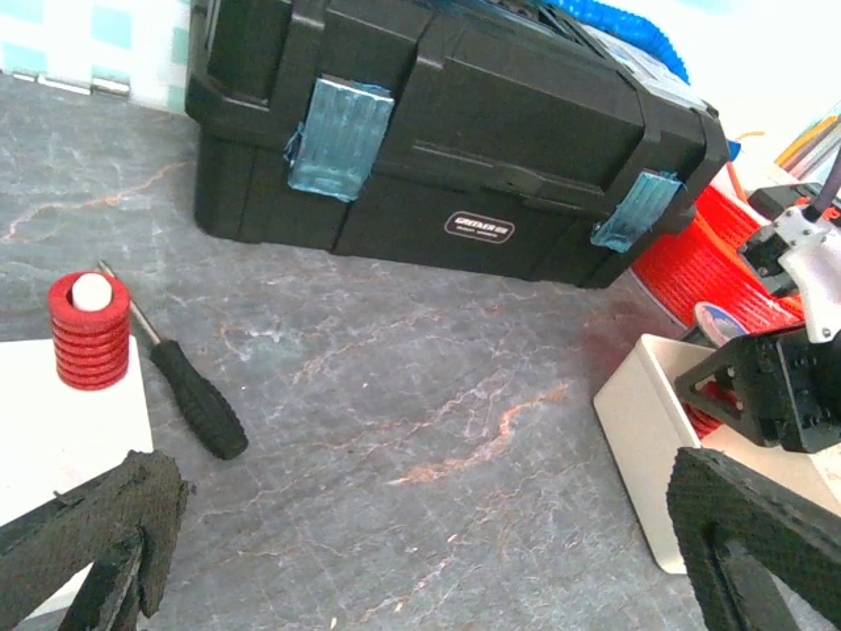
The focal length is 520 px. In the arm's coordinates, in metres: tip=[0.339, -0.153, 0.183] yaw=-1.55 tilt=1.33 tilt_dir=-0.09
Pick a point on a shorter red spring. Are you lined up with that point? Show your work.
Shorter red spring: pixel (88, 331)
Spot straight below the gripper: below the picture
Offset right in the picture ~ -0.116 m
Offset up in the picture ~ 0.110 m
Picture right, in the arm's axes = (cos(yaw), sin(yaw)) = (cos(-1.55), sin(-1.55)) = (0.021, -1.000)
Picture up, in the arm's axes = (-sin(yaw), cos(yaw)) = (1.000, 0.021)
Move = offset right * picture right + offset up * picture up = -0.116 * (0.021, -1.000) + 0.110 * (1.000, 0.021) = (0.108, 0.118) m
Target = tip + move = (0.339, -0.153) + (0.108, 0.118) = (0.447, -0.035) m
Length of the move = sqrt(0.108**2 + 0.118**2) = 0.160 m
Lined up (within 0.02 m)? 0.160 >= 0.02, so no
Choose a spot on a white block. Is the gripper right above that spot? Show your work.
White block: pixel (58, 421)
Spot straight below the gripper: below the picture
Offset right in the picture ~ -0.123 m
Offset up in the picture ~ 0.095 m
Picture right, in the arm's axes = (cos(yaw), sin(yaw)) = (cos(-1.55), sin(-1.55)) = (0.021, -1.000)
Picture up, in the arm's axes = (-sin(yaw), cos(yaw)) = (1.000, 0.021)
Move = offset right * picture right + offset up * picture up = -0.123 * (0.021, -1.000) + 0.095 * (1.000, 0.021) = (0.092, 0.125) m
Target = tip + move = (0.339, -0.153) + (0.092, 0.125) = (0.431, -0.028) m
Length of the move = sqrt(0.092**2 + 0.125**2) = 0.155 m
Lined up (within 0.02 m)? 0.155 >= 0.02, so no
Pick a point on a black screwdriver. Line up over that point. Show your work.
Black screwdriver: pixel (184, 375)
Spot straight below the gripper: below the picture
Offset right in the picture ~ -0.082 m
Offset up in the picture ~ 0.139 m
Picture right, in the arm's axes = (cos(yaw), sin(yaw)) = (cos(-1.55), sin(-1.55)) = (0.021, -1.000)
Picture up, in the arm's axes = (-sin(yaw), cos(yaw)) = (1.000, 0.021)
Move = offset right * picture right + offset up * picture up = -0.082 * (0.021, -1.000) + 0.139 * (1.000, 0.021) = (0.137, 0.085) m
Target = tip + move = (0.339, -0.153) + (0.137, 0.085) = (0.476, -0.068) m
Length of the move = sqrt(0.137**2 + 0.085**2) = 0.161 m
Lined up to begin with (within 0.02 m)? 0.161 >= 0.02, so no
